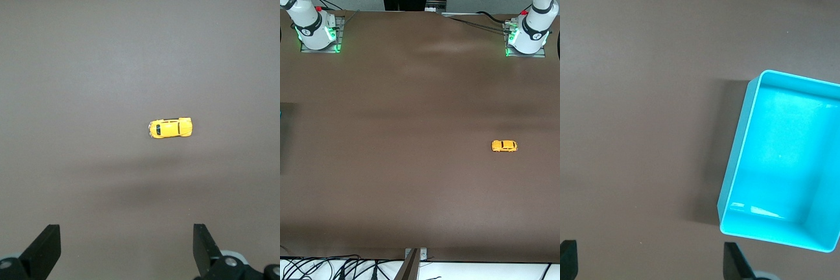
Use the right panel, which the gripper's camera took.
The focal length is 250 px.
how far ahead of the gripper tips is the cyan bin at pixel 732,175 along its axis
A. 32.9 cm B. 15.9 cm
A.
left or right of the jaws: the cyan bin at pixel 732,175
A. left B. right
B.
